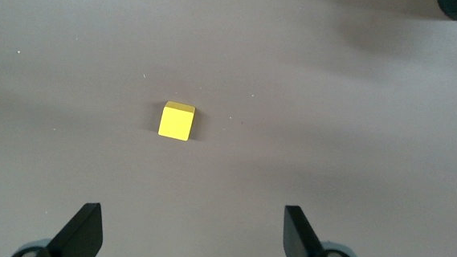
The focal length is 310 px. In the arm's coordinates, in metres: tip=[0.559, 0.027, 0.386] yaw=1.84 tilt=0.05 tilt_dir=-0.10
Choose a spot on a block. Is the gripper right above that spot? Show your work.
Block: at (176, 120)
Spot straight below the gripper: (212, 97)
Error right in the image ~ -0.058 m
Error up in the image ~ -0.031 m
Image right, in the arm's axes = (cos(yaw), sin(yaw)) = (cos(1.84), sin(1.84)) = (-0.266, 0.964)
Image up, in the arm's axes = (-sin(yaw), cos(yaw)) = (-0.964, -0.266)
Move = error right * image right + error up * image up = -0.058 * (-0.266, 0.964) + (-0.031) * (-0.964, -0.266) = (0.045, -0.048) m
New position = tip + move = (0.559, 0.027) + (0.045, -0.048) = (0.604, -0.021) m
Length of the move = sqrt(0.045**2 + (-0.048)**2) = 0.066 m
Lined up (within 0.02 m)? 0.066 >= 0.02, so no
